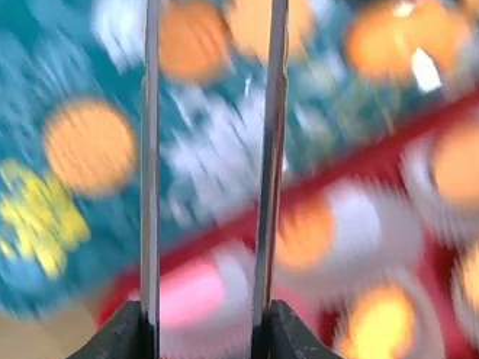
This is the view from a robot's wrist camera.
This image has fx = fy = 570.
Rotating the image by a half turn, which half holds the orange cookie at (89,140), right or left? Right
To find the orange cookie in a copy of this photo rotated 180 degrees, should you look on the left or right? Right
